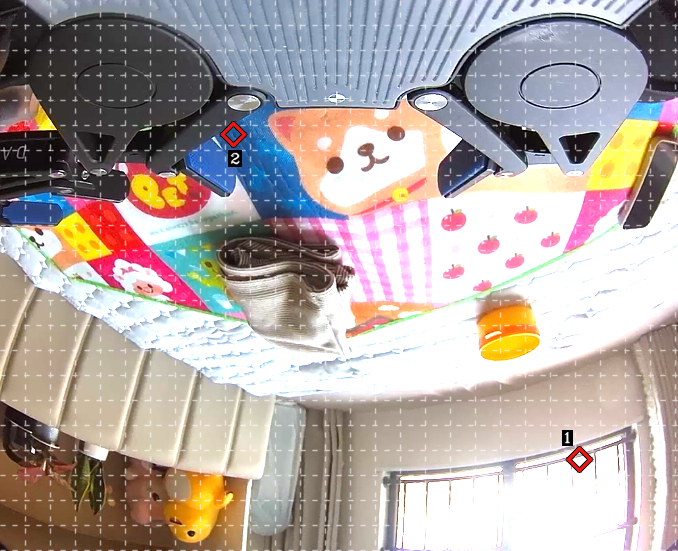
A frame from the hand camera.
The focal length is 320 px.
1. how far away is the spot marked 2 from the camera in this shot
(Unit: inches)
Relative to the camera, the spot marked 2 sits at a depth of 10.3 inches.
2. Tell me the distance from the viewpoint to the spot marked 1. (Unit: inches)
Looking through the camera, the spot marked 1 is about 38.3 inches away.
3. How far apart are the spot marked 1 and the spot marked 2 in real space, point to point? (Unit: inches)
Taking depth into account, the spot marked 1 and the spot marked 2 are 69.2 inches apart.
